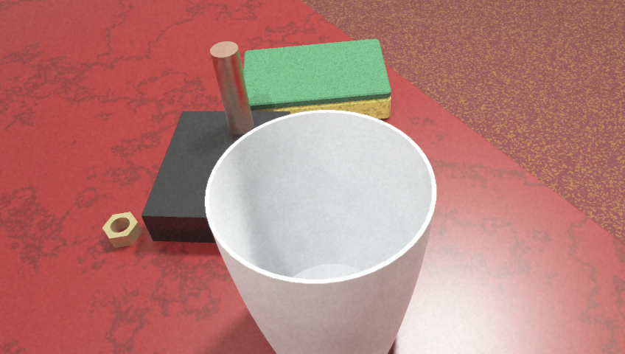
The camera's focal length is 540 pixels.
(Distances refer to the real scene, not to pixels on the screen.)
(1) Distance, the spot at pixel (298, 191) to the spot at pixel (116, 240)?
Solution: around 0.131 m
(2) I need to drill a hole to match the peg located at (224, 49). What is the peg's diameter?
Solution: around 0.017 m
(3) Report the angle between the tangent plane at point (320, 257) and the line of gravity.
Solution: around 9 degrees
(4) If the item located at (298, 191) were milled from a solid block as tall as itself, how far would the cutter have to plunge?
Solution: around 0.107 m
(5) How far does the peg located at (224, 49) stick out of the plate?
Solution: around 0.062 m
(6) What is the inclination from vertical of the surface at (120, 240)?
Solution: around 1 degree
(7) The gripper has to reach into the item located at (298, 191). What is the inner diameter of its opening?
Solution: around 0.089 m
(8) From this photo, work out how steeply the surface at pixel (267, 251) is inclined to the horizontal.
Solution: around 83 degrees
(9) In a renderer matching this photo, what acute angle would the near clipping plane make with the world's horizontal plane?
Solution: around 43 degrees
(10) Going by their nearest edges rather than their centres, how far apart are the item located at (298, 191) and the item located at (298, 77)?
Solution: around 0.119 m
